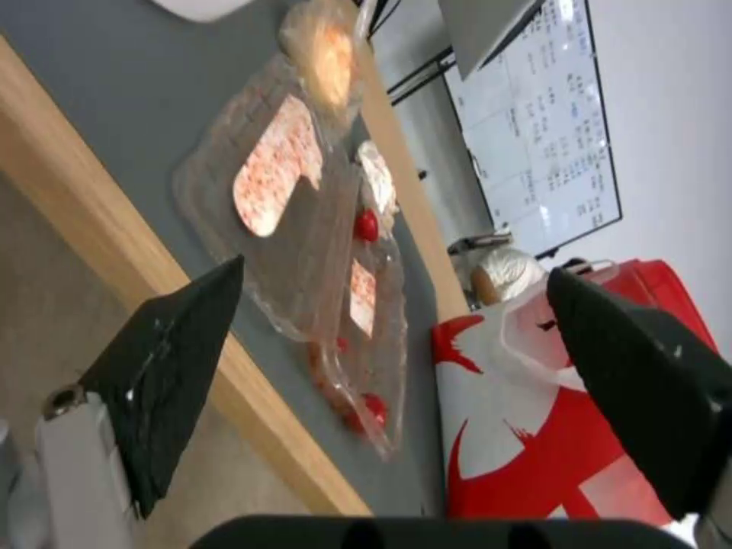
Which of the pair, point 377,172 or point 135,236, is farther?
point 377,172

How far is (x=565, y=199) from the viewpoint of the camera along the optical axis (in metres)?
3.052

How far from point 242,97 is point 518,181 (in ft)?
10.360

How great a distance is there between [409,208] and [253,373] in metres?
0.524

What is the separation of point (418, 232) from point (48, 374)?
0.837 m

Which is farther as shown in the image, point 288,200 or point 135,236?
point 288,200

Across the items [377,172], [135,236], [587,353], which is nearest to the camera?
[587,353]

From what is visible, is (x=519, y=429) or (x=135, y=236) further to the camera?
(x=519, y=429)

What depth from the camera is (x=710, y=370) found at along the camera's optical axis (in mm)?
73

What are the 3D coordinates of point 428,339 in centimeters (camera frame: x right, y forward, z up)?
(9.8, 57.1, -7.4)

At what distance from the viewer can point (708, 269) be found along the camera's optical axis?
9.931 ft

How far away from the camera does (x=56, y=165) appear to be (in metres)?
0.146

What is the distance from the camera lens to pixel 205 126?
23.2 centimetres

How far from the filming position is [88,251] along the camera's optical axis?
0.531ft

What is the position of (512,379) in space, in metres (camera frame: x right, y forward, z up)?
(0.169, 0.424, -0.090)

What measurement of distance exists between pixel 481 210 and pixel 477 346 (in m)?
3.081

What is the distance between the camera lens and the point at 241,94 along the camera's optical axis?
27.6 centimetres

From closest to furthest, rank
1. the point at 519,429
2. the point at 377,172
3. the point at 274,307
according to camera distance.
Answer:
the point at 274,307 < the point at 519,429 < the point at 377,172

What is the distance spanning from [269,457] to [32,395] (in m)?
0.846

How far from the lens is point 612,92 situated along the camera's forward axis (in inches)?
101.95

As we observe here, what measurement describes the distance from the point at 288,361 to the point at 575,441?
0.280m

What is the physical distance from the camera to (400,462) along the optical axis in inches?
14.28

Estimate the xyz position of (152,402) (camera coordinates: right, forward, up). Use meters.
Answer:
(-0.045, 0.078, -0.020)
